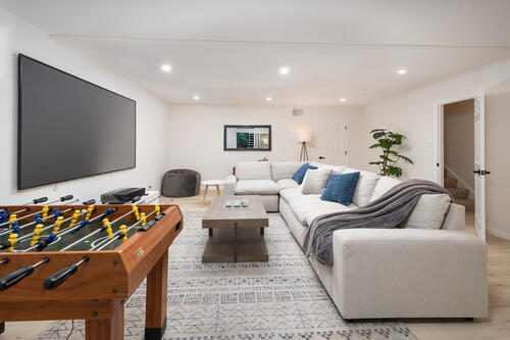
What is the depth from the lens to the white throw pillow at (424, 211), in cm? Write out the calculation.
Opposite edges: (404, 227), (450, 197)
Actual size across the view ~ 39.4 cm
Size in pixels = sqrt((450 - 404)**2 + (227 - 197)**2) = 55 px
Focal length ~ 250 px
Distance from the camera = focal length * actual size / size in pixels = 250 * 39.4 / 55 = 179.1 cm
